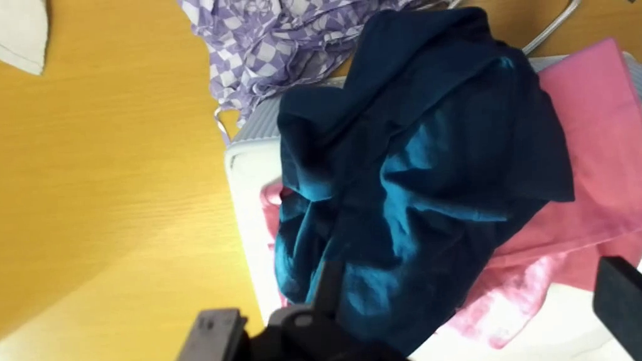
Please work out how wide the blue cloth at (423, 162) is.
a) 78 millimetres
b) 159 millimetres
b
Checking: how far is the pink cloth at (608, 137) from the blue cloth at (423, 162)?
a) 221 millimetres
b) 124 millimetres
b
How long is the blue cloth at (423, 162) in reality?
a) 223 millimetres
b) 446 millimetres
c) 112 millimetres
a
